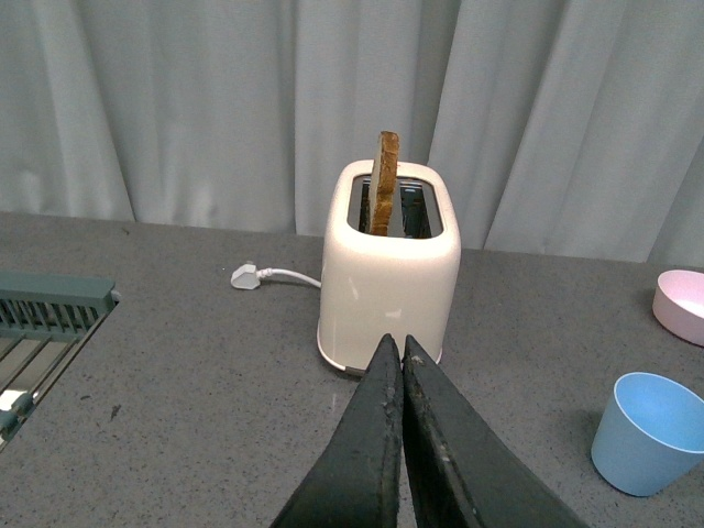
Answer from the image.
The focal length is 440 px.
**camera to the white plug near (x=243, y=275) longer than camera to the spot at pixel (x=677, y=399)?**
yes

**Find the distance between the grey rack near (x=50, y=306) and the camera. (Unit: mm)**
560 mm

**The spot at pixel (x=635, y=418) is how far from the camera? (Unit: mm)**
387 mm

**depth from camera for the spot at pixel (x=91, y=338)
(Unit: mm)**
496 mm

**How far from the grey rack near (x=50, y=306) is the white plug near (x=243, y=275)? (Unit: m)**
0.251 m

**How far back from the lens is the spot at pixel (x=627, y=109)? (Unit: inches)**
22.5 in

